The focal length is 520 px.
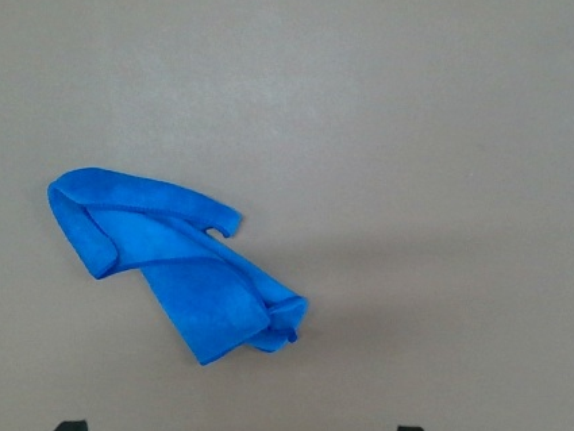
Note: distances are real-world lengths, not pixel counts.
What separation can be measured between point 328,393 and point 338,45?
0.361 meters

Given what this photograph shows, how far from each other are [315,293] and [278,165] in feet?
0.454

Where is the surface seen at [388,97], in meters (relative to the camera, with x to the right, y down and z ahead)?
(0.101, -0.117, 0.528)

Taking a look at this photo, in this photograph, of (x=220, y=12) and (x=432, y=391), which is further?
(x=432, y=391)

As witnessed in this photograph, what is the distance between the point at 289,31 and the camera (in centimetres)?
51.9

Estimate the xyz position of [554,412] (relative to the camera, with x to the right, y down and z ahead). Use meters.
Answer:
(0.297, 0.219, 0.568)

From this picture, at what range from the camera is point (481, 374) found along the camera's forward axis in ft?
1.839

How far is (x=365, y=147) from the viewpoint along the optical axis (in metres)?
0.533

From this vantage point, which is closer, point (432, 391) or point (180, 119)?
point (180, 119)

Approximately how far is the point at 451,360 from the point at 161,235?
0.334 meters

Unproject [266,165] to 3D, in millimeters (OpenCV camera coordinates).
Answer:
(-21, -50, 532)

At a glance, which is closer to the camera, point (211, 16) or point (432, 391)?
point (211, 16)

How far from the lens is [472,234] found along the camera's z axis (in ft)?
1.789

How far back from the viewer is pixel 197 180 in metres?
0.531

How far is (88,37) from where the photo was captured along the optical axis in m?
0.512

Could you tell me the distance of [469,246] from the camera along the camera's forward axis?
21.51 inches

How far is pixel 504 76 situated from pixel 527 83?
25 mm

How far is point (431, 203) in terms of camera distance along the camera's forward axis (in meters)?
0.541

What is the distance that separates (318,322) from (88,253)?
24.4cm

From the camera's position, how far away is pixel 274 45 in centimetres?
52.0

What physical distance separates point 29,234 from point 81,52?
190mm
